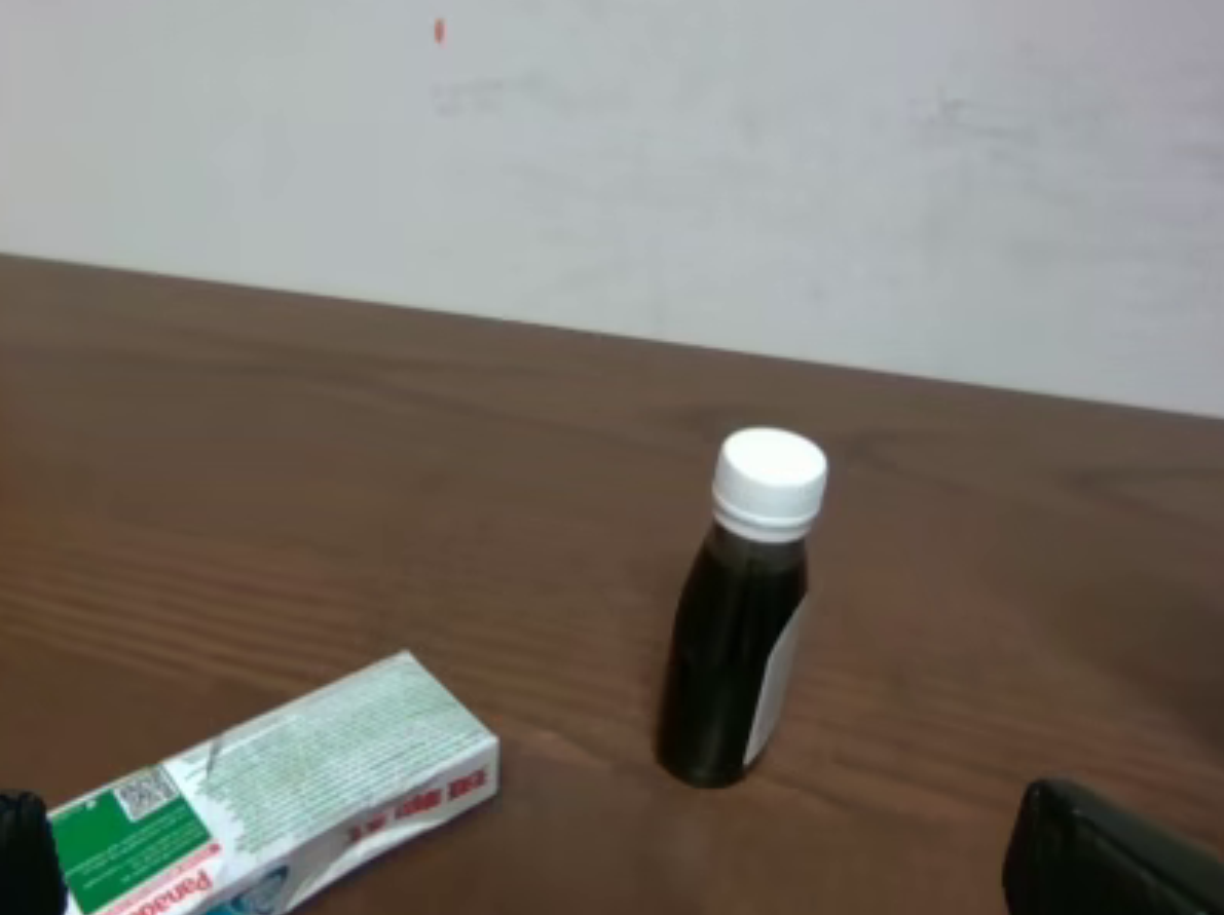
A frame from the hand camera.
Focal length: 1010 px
Measuring distance in pixels from the image's bottom edge, which of the bottle at x=738, y=614 or the white cap at x=772, y=460 is closer?
[A] the bottle
[B] the white cap
A
If a horizontal line swept down the image from its top edge, which would it touch first, the white cap at x=772, y=460 or the bottle at x=738, y=614?
[A] the white cap
[B] the bottle
A
